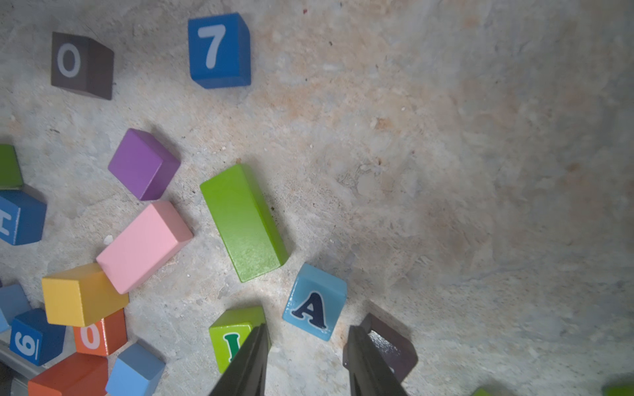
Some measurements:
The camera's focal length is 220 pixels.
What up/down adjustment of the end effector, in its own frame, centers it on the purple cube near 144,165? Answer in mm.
Move the gripper 48 millimeters up.
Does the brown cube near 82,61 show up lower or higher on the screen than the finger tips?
The brown cube near 82,61 is higher in the picture.
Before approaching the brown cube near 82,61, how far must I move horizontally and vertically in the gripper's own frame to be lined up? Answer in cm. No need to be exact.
Shift 14 centimeters to the left and 10 centimeters up.
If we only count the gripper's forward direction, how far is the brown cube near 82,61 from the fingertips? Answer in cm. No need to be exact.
10 centimeters ahead.
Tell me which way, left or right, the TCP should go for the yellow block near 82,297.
My answer: left.
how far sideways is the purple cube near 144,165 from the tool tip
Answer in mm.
It comes to 104 millimeters to the left.
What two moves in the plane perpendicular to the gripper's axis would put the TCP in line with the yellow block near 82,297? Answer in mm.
Aligning the claw with the yellow block near 82,297 in the end effector's frame takes 145 millimeters to the left and 23 millimeters down.
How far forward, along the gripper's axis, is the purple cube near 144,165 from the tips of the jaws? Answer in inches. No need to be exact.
Around 3 inches to go.
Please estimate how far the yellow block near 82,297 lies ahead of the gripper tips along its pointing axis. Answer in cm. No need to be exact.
Something like 4 centimeters.
